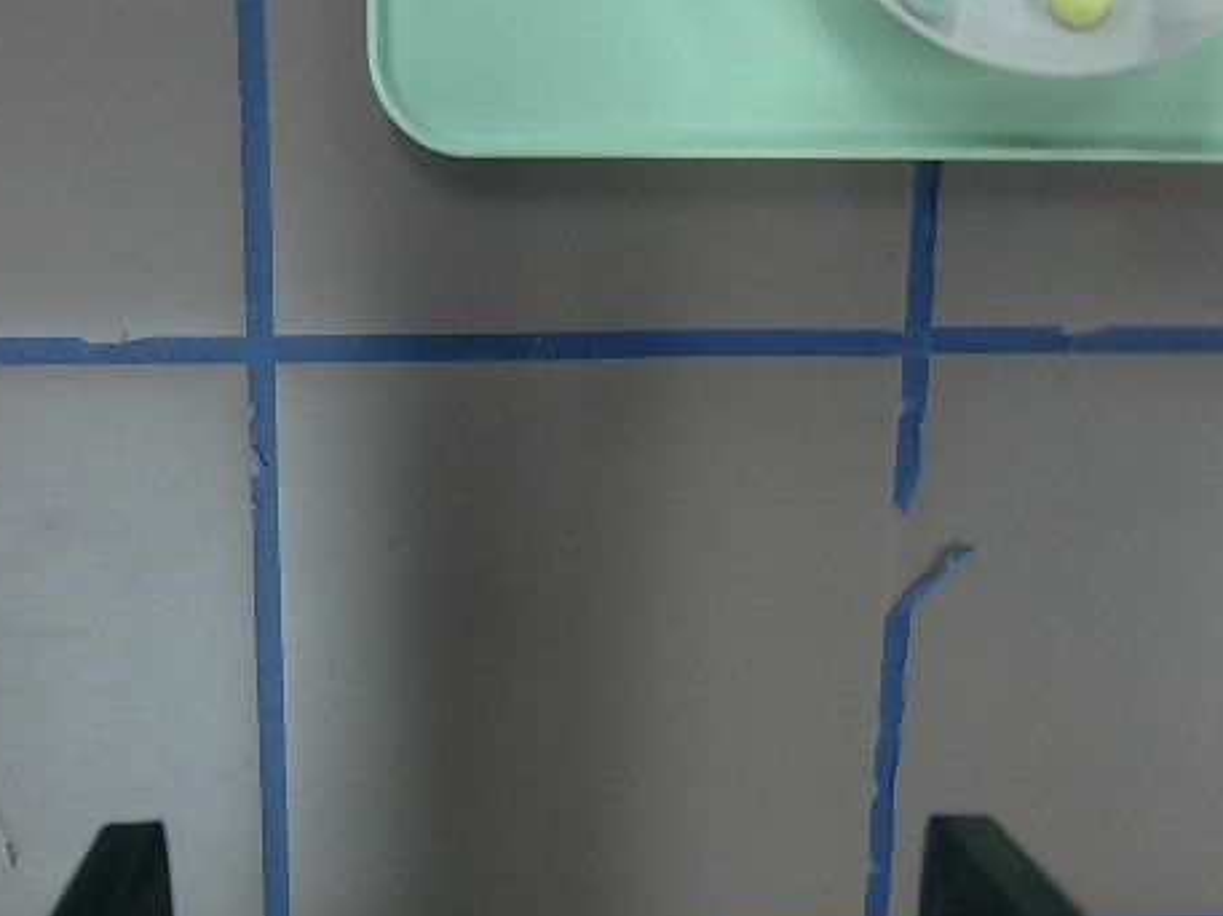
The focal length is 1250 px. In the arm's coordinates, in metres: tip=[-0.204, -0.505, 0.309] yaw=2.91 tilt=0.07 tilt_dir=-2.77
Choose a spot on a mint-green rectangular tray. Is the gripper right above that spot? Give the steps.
Mint-green rectangular tray: at (533, 30)
Going straight down, the gripper lands at: (457, 513)
Gap right in the picture ≈ 0.028 m
Gap up in the picture ≈ 0.167 m
Picture right, in the arm's axes = (cos(yaw), sin(yaw)) = (cos(2.91), sin(2.91)) = (-0.973, 0.230)
Picture up, in the arm's axes = (-sin(yaw), cos(yaw)) = (-0.230, -0.973)
Move = gap right × picture right + gap up × picture up = 0.028 × (-0.973, 0.230) + 0.167 × (-0.230, -0.973) = (-0.066, -0.156) m
Goal = tip + move = (-0.204, -0.505) + (-0.066, -0.156) = (-0.270, -0.661) m
Distance to move = √((-0.066)² + (-0.156)²) = 0.169 m
Lined up (within 0.02 m)? 0.169 ≥ 0.02, so no
